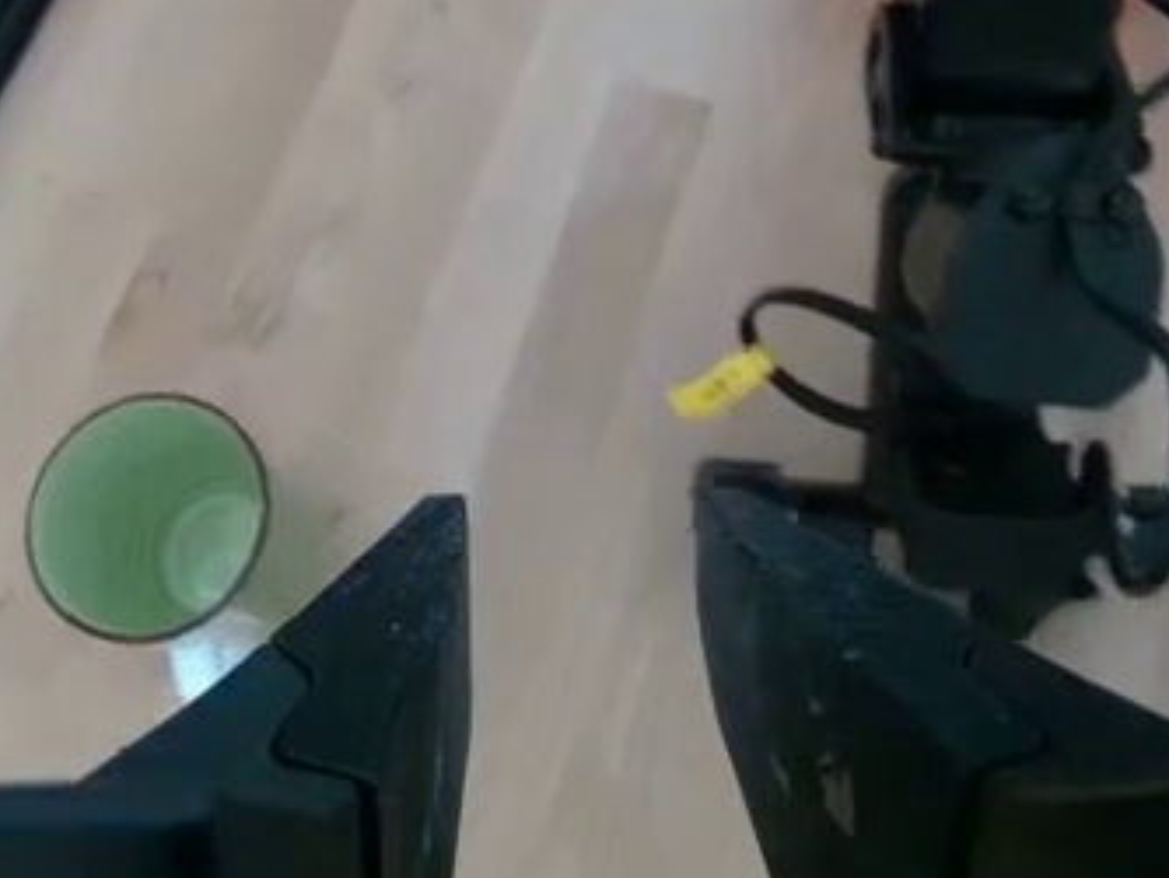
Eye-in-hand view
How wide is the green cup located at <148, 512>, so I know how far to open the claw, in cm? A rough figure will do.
9
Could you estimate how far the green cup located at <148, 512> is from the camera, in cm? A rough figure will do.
44
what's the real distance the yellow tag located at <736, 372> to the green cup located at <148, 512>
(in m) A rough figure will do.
0.25
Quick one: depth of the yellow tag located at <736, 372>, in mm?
481
